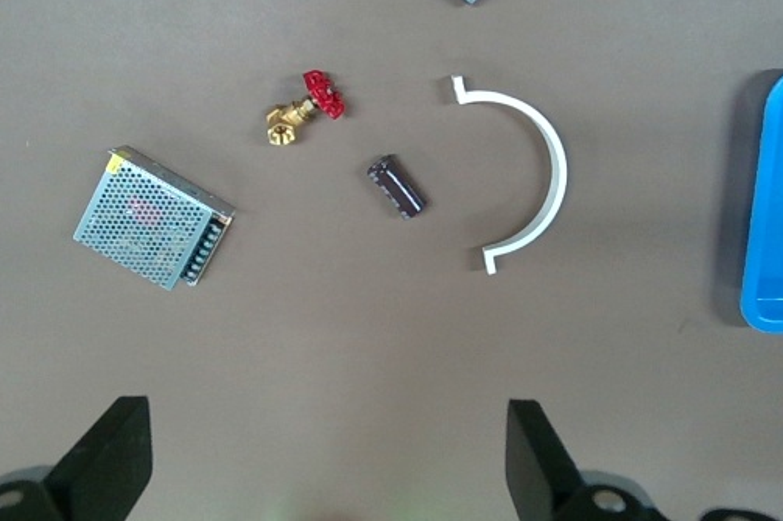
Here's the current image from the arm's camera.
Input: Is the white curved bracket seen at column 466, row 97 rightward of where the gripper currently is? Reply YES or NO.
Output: YES
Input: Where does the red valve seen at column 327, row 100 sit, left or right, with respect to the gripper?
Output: Left, judging by the image.
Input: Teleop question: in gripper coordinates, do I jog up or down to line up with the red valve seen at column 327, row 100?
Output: It's up in the gripper's frame.
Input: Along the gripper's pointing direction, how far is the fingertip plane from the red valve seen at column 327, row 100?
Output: About 15.5 inches along the axis.
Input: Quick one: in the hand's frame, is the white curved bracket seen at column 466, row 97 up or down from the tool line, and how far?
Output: The gripper should go 5.0 inches up.
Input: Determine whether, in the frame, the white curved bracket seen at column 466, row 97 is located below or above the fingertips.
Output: In the frame, the white curved bracket seen at column 466, row 97 is above the fingertips.
